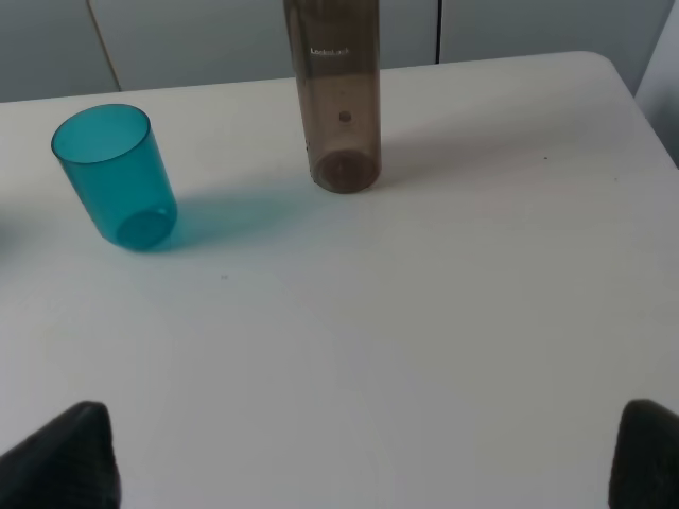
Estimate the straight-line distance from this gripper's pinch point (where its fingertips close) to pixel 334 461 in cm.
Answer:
27.5

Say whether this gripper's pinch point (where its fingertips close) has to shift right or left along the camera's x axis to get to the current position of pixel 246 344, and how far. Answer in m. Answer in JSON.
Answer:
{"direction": "left", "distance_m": 0.067}

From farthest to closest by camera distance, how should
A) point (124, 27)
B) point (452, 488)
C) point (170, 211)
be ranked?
point (124, 27) > point (170, 211) > point (452, 488)

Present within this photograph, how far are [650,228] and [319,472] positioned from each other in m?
0.308

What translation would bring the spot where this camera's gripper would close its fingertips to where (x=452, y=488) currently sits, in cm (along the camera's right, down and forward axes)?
(6.0, 10.1, 24.5)

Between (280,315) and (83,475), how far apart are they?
34.1 cm

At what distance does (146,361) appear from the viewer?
17.13 inches

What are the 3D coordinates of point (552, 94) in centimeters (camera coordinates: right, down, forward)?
(19.8, -15.2, 61.4)

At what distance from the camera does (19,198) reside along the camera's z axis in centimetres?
55.0

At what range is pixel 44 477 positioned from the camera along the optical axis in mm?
100

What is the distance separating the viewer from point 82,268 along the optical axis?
0.494 m

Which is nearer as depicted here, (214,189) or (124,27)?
(214,189)

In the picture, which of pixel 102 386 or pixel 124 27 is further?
pixel 124 27

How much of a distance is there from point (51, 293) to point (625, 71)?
69.3 cm

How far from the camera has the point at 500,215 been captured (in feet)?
1.670

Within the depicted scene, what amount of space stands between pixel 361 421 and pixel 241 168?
0.866ft

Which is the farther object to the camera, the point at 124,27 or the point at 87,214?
the point at 124,27

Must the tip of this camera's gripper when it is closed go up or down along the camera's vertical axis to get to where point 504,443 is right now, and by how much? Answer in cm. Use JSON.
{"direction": "down", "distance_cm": 8.1}

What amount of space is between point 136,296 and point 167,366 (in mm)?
70

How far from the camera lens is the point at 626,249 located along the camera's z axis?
479 mm

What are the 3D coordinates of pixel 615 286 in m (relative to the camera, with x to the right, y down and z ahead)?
(0.192, 0.022, 0.456)

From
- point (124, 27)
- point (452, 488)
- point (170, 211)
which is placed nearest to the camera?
point (452, 488)

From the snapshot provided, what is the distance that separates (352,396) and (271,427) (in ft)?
0.178

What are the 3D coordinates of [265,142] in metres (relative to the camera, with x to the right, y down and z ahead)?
(-0.069, -0.103, 0.586)

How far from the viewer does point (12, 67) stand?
78.6cm

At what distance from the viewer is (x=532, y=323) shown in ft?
1.437

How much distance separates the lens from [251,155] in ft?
1.887
